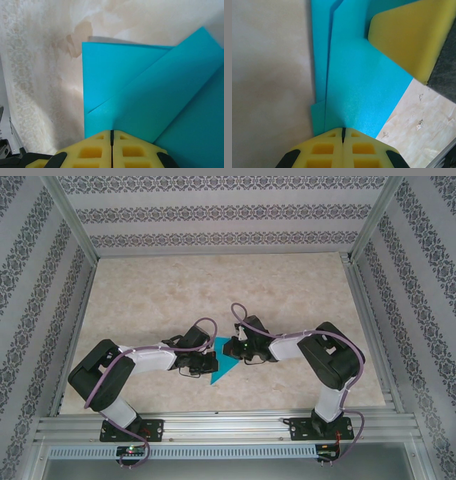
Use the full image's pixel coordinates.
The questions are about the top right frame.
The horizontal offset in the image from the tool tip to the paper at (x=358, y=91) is 0.4 in to the right.
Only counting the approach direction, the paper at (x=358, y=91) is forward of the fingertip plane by 0.4 in.
